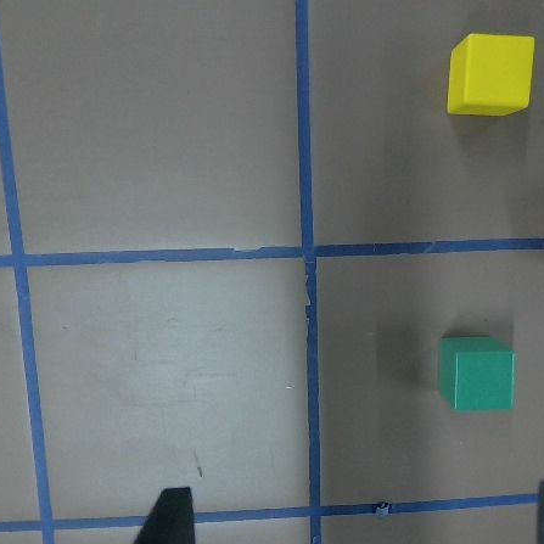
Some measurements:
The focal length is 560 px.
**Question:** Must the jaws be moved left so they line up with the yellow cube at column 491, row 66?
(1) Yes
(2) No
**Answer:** (2) No

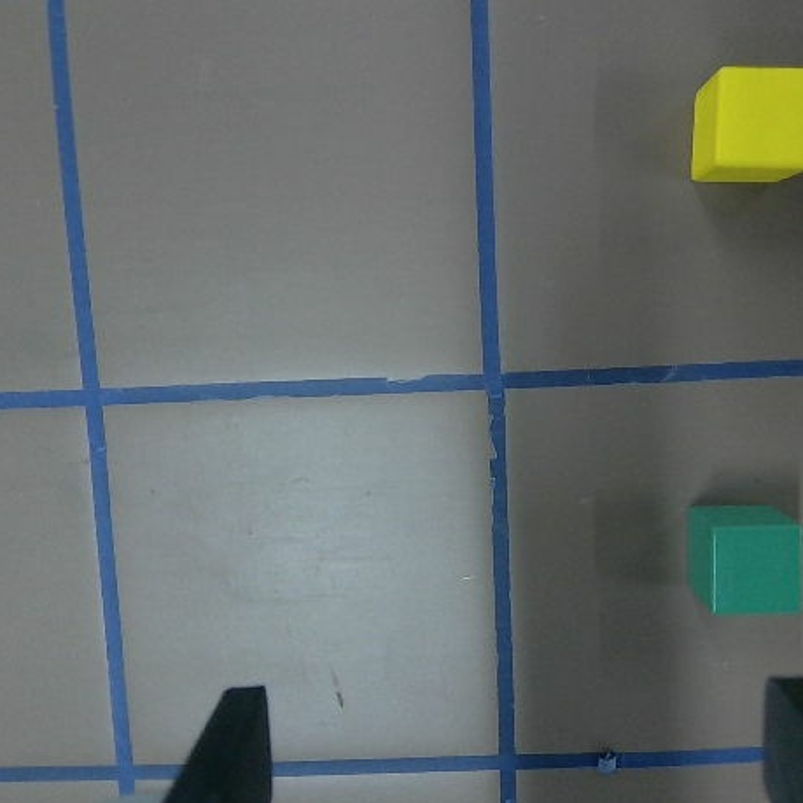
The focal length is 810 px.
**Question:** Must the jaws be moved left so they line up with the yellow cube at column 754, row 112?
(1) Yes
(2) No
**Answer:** (2) No

